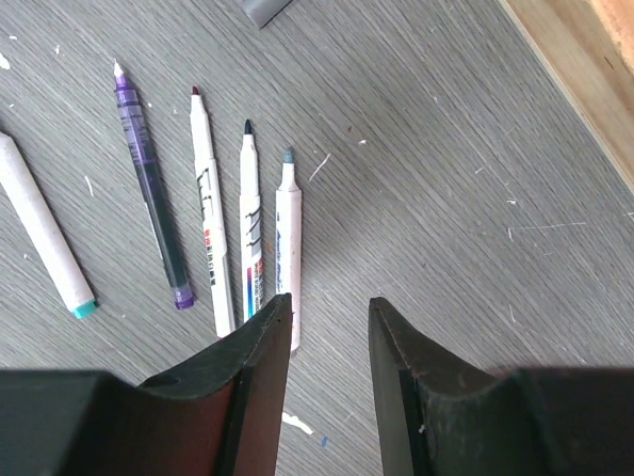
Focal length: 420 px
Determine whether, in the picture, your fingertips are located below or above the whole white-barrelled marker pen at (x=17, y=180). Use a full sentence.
In the picture, the fingertips are below the whole white-barrelled marker pen at (x=17, y=180).

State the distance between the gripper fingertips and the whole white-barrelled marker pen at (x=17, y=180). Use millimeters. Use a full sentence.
From the fingertips, the distance to the whole white-barrelled marker pen at (x=17, y=180) comes to 165 mm.

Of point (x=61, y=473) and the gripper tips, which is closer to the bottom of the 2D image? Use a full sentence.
Point (x=61, y=473) is closer to the bottom edge than the gripper tips.

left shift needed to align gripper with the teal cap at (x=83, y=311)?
yes

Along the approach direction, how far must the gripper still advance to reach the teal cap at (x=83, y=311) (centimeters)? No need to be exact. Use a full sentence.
To be level with the teal cap at (x=83, y=311), the gripper must still advance 3 cm.

